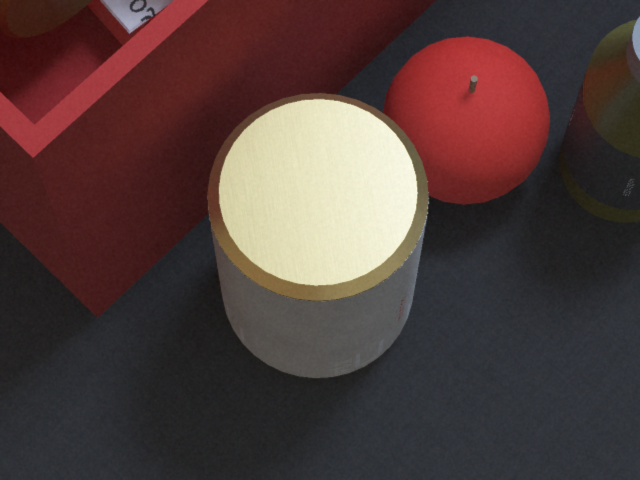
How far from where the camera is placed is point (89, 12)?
74.3 cm

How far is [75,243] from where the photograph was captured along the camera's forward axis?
625mm

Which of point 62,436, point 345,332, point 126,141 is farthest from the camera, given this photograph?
point 62,436

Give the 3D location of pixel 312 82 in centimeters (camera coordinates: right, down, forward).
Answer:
(-0.3, -6.1, 70.0)

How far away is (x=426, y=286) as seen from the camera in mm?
709

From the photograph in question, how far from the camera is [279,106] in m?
0.614

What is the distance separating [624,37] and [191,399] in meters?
0.212

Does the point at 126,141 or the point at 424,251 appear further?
the point at 424,251

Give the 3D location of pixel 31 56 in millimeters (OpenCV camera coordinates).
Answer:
(-117, -74, 737)

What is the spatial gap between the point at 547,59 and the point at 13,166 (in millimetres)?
251

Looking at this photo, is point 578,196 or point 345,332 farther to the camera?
point 578,196

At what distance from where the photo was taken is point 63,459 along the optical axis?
0.687 m

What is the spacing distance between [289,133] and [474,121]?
89 millimetres

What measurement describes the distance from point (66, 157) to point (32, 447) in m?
0.165

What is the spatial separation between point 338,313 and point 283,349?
0.055m

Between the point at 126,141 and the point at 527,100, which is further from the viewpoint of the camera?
the point at 527,100

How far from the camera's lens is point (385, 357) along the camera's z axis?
0.700m

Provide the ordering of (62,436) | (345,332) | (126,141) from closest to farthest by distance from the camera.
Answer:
(126,141)
(345,332)
(62,436)

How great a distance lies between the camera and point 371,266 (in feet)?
1.955

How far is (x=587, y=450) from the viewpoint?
688mm

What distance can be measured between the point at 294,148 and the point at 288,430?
131 mm

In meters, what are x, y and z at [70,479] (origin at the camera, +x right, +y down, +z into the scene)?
(-0.094, 0.090, 0.684)

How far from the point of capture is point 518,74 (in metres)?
0.679
